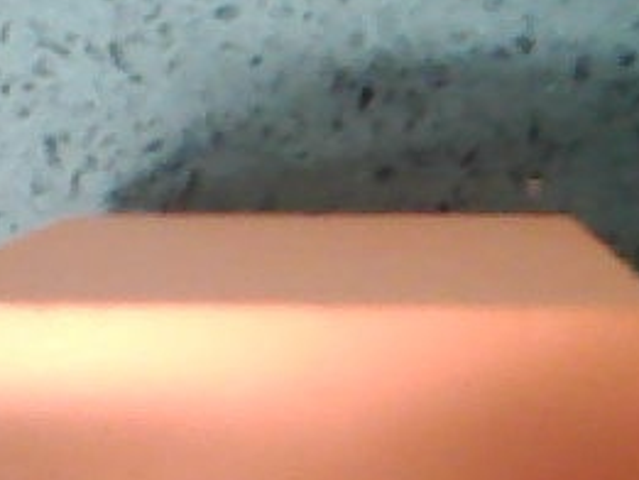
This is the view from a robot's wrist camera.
What's the z-distance of the surface at x=343, y=13 from the camera (mm)?
Answer: Somewhere near 148mm.
Where along the depth axis is the surface at x=319, y=287, counting from the camera (mm)?
Answer: It's about 95mm away.
Range to the surface at x=356, y=162 (mm)?
Answer: Depth: 150mm.
Is the surface at x=214, y=442 farther from the camera than the surface at x=361, y=108? Answer yes or no.
Answer: No
Estimate the distance between the camera and the surface at x=165, y=18. Measure in mm.
Answer: Close to 152mm.
Estimate how far from the lens the surface at x=463, y=366 is. Measure in mm.
Answer: Looks like 86mm.
Checking: how far is the surface at x=214, y=442 from the surface at x=319, y=287 (mm)?
Answer: They're about 15mm apart.
Using depth, how far is the surface at x=361, y=108 from the surface at x=165, y=18 (mm)?
Answer: roughly 27mm
